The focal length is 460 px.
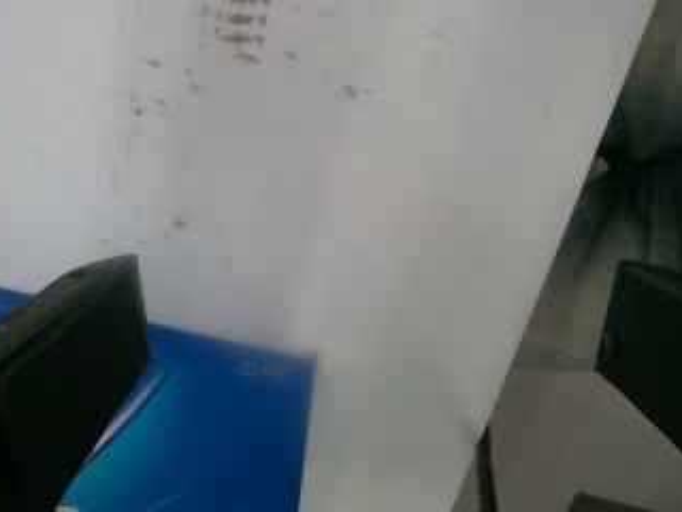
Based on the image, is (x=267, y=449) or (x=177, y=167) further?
(x=177, y=167)

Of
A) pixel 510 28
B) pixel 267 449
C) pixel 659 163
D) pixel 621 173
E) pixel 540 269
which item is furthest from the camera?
pixel 621 173

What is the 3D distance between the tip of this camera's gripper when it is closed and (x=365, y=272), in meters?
0.213

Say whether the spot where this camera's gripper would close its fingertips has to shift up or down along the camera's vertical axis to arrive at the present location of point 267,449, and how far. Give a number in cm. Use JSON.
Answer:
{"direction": "down", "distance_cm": 9.8}

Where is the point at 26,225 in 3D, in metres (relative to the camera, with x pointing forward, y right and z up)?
(0.315, -0.220, 0.022)

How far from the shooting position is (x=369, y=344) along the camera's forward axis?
0.344 metres

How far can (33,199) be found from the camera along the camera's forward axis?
309 mm

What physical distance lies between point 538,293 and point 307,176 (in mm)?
182

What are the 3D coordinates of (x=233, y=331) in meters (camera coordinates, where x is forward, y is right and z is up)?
(0.340, -0.080, -0.056)

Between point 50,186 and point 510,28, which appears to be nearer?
point 510,28

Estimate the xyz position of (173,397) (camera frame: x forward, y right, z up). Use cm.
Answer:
(26.8, -9.8, -8.3)

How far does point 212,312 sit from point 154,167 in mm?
109

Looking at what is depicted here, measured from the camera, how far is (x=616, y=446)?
1.162 metres

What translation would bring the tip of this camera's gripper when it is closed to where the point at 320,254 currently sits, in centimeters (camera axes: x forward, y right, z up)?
(20.9, -2.0, 0.8)

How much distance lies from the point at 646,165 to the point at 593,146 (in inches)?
8.91

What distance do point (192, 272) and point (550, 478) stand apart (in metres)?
1.211

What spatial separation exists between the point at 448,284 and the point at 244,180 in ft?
0.522

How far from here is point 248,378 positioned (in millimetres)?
304

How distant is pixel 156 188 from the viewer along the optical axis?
308mm

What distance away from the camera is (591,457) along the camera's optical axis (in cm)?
117.1

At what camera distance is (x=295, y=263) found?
32.4cm

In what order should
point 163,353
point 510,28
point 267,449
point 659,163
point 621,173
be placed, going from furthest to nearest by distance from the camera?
1. point 621,173
2. point 659,163
3. point 163,353
4. point 510,28
5. point 267,449

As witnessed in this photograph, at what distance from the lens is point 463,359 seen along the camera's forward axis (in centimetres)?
34.8

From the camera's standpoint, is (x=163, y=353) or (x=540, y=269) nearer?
(x=163, y=353)

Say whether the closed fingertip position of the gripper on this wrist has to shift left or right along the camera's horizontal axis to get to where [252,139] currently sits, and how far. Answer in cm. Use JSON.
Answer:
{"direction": "left", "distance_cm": 6.4}

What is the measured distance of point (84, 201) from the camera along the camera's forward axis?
0.310 metres

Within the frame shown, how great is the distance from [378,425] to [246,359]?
0.121 meters
